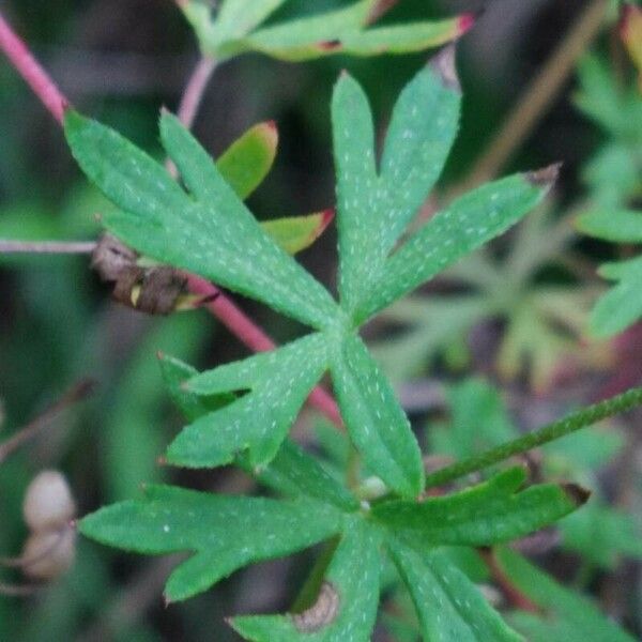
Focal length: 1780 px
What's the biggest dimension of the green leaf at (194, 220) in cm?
2.4 cm
